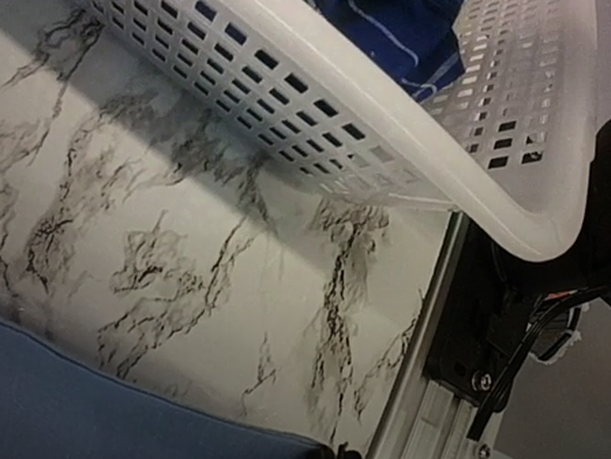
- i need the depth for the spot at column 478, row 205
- 104 millimetres
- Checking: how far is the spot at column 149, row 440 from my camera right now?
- 136 millimetres
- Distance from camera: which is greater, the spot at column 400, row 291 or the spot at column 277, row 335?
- the spot at column 400, row 291
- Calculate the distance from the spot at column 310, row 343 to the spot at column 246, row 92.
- 107 millimetres
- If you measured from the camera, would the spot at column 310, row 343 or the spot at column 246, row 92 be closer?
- the spot at column 246, row 92
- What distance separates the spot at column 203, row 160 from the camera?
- 184 millimetres
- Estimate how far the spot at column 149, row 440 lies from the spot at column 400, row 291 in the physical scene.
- 138 millimetres
